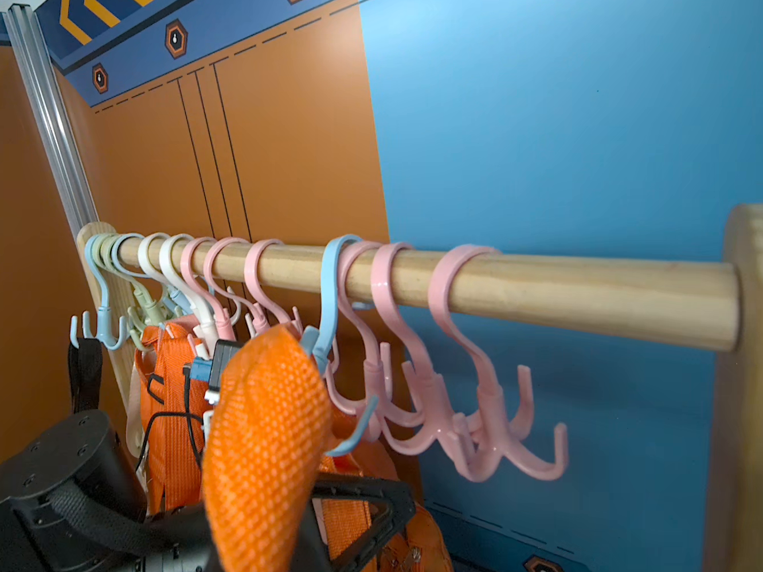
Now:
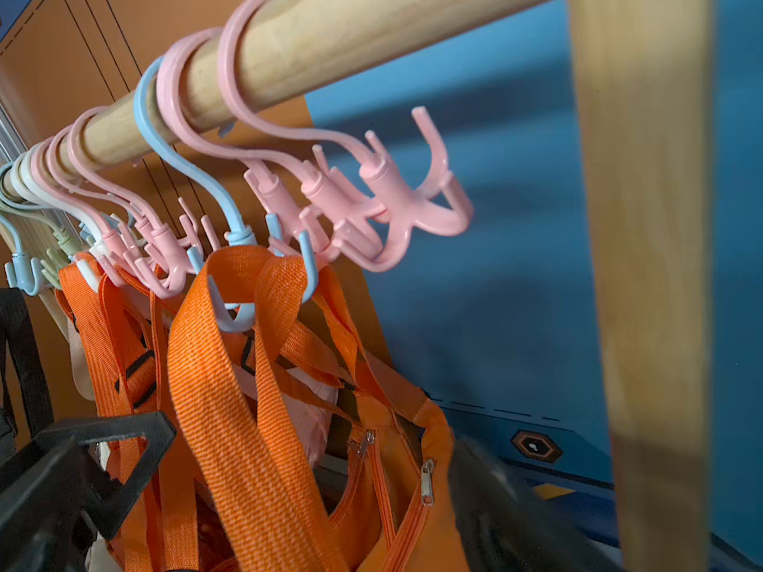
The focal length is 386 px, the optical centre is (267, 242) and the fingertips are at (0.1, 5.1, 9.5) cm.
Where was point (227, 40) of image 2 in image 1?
[447, 271]
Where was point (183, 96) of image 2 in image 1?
[391, 286]
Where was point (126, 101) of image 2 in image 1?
[316, 257]
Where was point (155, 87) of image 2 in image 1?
[354, 265]
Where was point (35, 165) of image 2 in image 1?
[185, 258]
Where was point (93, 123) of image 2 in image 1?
[272, 257]
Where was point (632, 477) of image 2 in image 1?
out of view
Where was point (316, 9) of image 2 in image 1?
[546, 293]
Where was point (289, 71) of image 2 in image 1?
[506, 313]
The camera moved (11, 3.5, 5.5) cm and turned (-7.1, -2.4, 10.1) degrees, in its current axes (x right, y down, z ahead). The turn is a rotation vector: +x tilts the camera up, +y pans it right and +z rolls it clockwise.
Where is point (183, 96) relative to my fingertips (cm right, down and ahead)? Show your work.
Same point in image 1: (391, 286)
Lens distortion: small
With the camera's turn undone = (391, 286) rotated by (7.1, 2.4, -10.1) degrees = (410, 214)
Parallax in x = 410 − 183 = 227 px
Pixels from centre = 410 − 267 = 143 px
Depth = (focal length × move right − pixels from centre × move ahead) / parallax = (386 × 11 − 143 × 5.5) / 227 = (4246 − 786.5) / 227 = 3459.5 / 227 = 15.2 cm
Right of the camera ≈ -3.3 cm
Down from the camera ≈ -5.4 cm
Offset = (right, down, depth) − fingertips = (-3.3, -5.4, 15.2) − (0.1, 5.1, 9.5) = (-3.4, -10.5, 5.7) cm
Between the fingers? no
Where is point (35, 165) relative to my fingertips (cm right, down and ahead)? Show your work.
Same point in image 1: (185, 258)
Lens distortion: small
With the camera's turn undone = (185, 258) rotated by (7.1, 2.4, -10.1) degrees = (202, 223)
Parallax in x = 202 − 35 = 167 px
Pixels from centre = 202 − 267 = -65 px
Depth = (focal length × move right − pixels from centre × move ahead) / parallax = (386 × 11 − (-65) × 5.5) / 167 = (4246 − (-357.5)) / 167 = 4603.5 / 167 = 27.6 cm
Right of the camera ≈ -16.6 cm
Down from the camera ≈ -5.1 cm
Offset = (right, down, depth) − fingertips = (-16.6, -5.1, 27.6) − (0.1, 5.1, 9.5) = (-16.7, -10.2, 18.1) cm
Between the fingers? no
